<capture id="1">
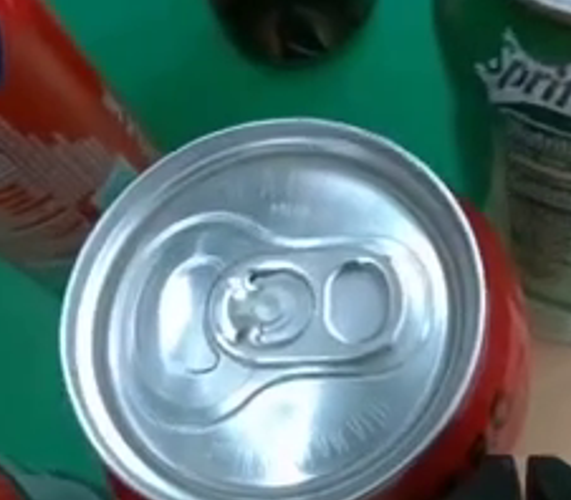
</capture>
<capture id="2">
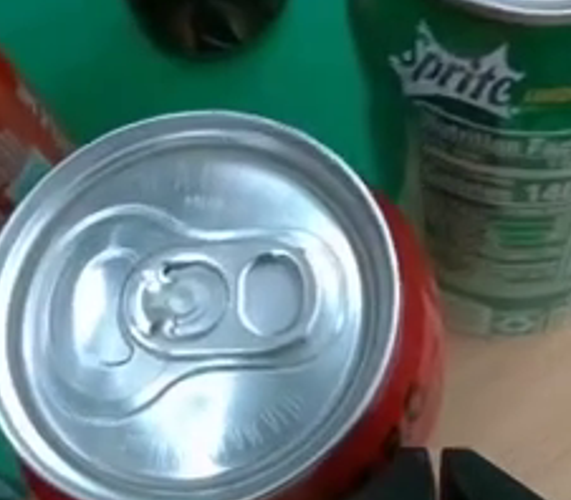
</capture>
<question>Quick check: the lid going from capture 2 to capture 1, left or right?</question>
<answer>Right</answer>
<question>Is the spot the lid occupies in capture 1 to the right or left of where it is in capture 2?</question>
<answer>Right</answer>
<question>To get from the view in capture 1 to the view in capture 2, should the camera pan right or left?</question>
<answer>Right</answer>
